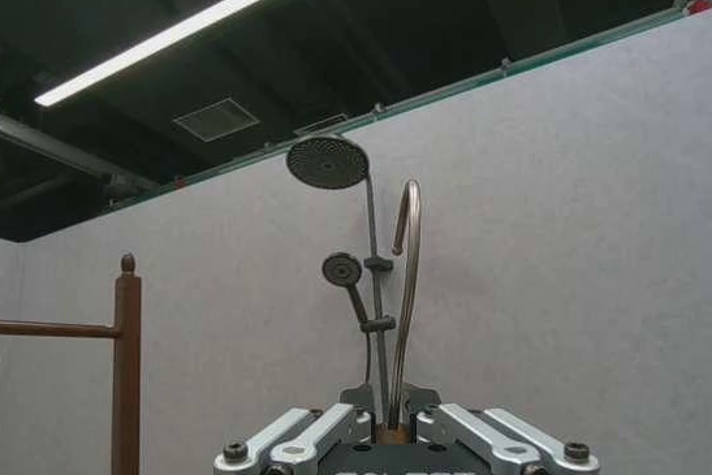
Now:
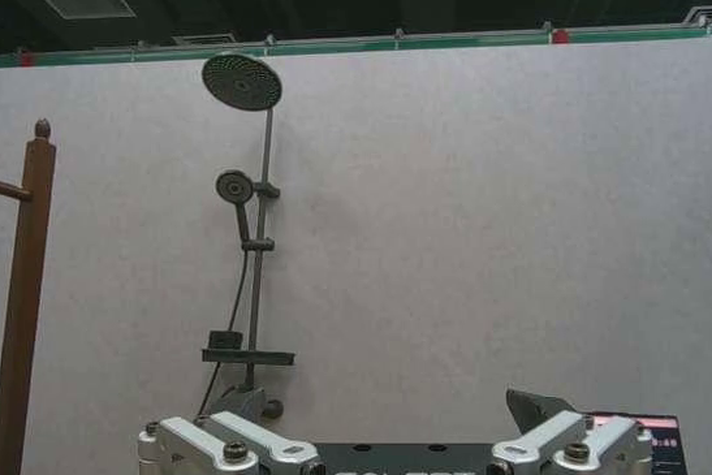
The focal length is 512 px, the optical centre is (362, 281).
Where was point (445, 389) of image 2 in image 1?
[630, 470]
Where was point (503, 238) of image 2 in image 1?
[668, 267]
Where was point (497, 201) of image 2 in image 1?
[650, 222]
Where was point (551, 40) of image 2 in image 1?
[686, 15]
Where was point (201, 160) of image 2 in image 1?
[311, 246]
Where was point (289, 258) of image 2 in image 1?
[414, 332]
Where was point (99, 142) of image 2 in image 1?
[222, 249]
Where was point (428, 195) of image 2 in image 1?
[560, 233]
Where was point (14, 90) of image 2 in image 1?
[153, 218]
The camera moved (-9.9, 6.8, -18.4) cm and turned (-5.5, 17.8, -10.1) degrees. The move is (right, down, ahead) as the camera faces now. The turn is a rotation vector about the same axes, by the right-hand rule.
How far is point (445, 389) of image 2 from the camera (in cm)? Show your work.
Match in image 1: (630, 470)
Lens distortion: small
With the camera's turn undone = (630, 470) rotated by (5.5, -17.8, 10.1) degrees = (419, 427)
Disparity in y = 427 − 389 = 38 px
Pixels from centre = 427 − 281 = 146 px
Depth = (focal length × move down − pixels from centre × move ahead) / disparity = (512 × 6.8 − 146 × (-18.4)) / 38 = (3481.6 − (-2686.4)) / 38 = 6168 / 38 = 162.3 cm
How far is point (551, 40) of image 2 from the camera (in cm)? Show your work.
Match in image 1: (686, 15)
Lens distortion: small
With the camera's turn undone = (686, 15) rotated by (5.5, -17.8, 10.1) degrees = (544, 36)
Disparity in x = 544 − 551 = -7 px, too small to triangulate
Depth ≈ 343.7 cm
